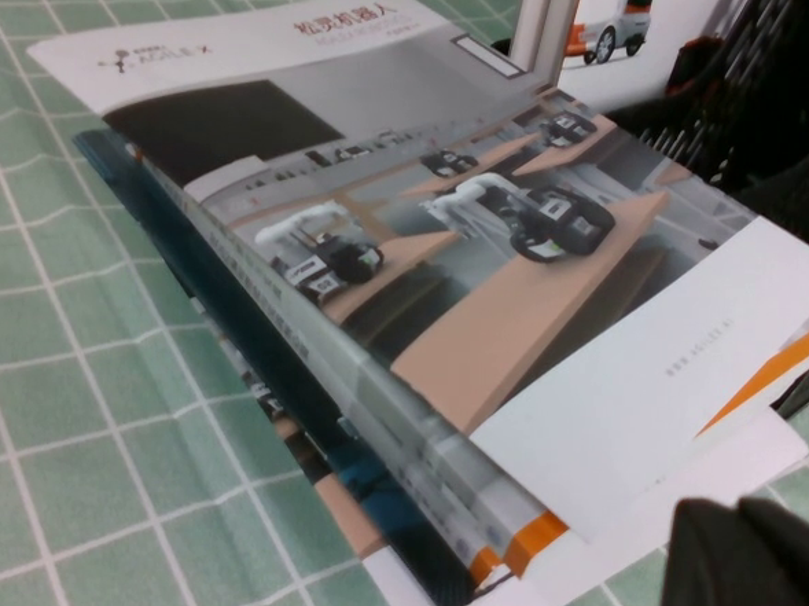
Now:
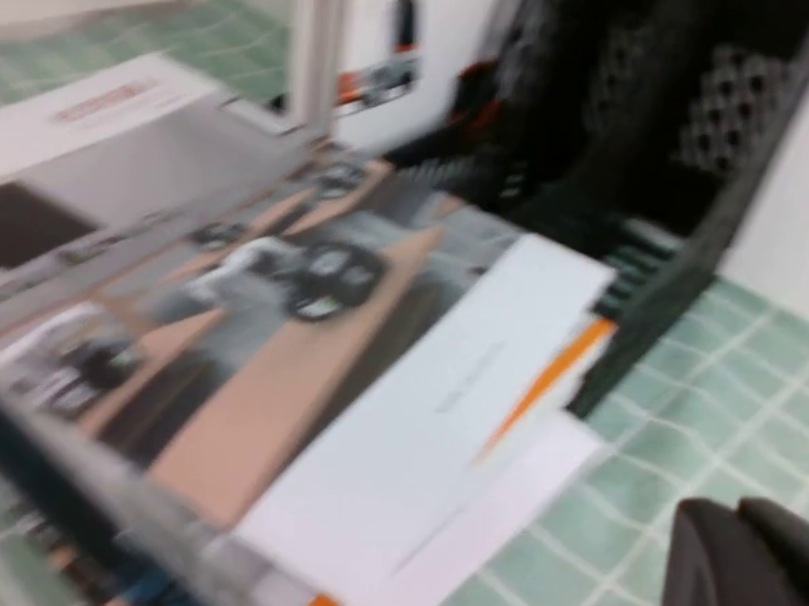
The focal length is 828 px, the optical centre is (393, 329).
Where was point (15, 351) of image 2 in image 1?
[270, 234]
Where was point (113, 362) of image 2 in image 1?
[363, 258]
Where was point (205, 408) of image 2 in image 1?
[440, 320]
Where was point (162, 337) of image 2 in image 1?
[401, 246]
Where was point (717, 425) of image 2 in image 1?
out of view
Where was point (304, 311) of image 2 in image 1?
[532, 249]
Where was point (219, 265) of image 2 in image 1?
[450, 192]
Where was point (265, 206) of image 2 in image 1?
[493, 144]
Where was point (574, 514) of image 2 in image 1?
hidden
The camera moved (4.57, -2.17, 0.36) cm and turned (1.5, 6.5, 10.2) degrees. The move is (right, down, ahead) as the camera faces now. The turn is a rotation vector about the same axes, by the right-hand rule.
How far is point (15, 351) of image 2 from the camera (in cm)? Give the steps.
Match in image 1: (270, 234)
Lens distortion: small
With the camera's turn undone = (270, 234) rotated by (-1.5, -6.5, -10.2) degrees = (159, 286)
Parallax in x = 159 − 15 = 144 px
Pixels from centre = 159 − 393 = -234 px
Depth = (focal length × move right − pixels from centre × move ahead) ÷ parallax = (828 × 4.57 − (-234) × 0.36) ÷ 144 = (3783.96 − (-84.24)) ÷ 144 = 3868.2 ÷ 144 = 26.9 cm
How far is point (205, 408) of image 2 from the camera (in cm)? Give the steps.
Match in image 1: (440, 320)
Lens distortion: small
With the camera's turn undone = (440, 320) rotated by (-1.5, -6.5, -10.2) degrees = (346, 342)
Parallax in x = 346 − 205 = 141 px
Pixels from centre = 346 − 393 = -47 px
Depth = (focal length × move right − pixels from centre × move ahead) ÷ parallax = (828 × 4.57 − (-47) × 0.36) ÷ 141 = (3783.96 − (-16.92)) ÷ 141 = 3800.88 ÷ 141 = 27.0 cm
